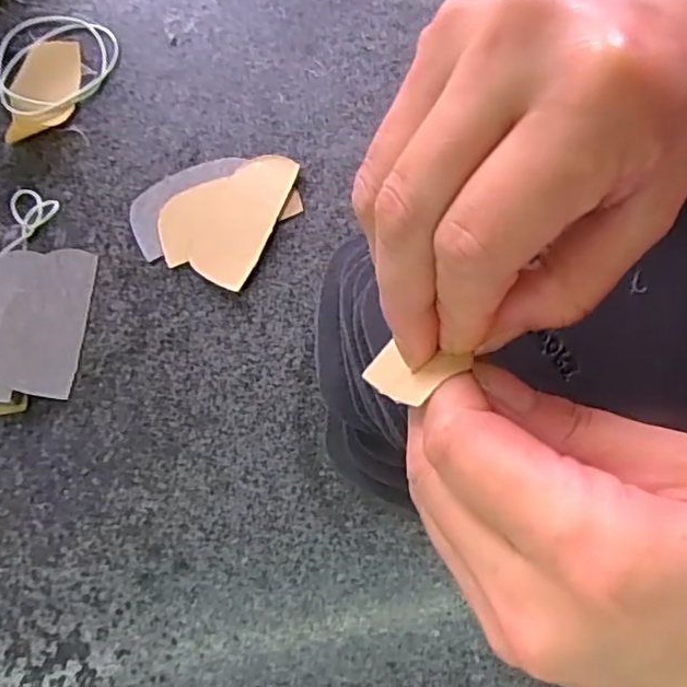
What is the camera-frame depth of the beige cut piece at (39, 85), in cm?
32.8
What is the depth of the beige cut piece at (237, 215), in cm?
31.2
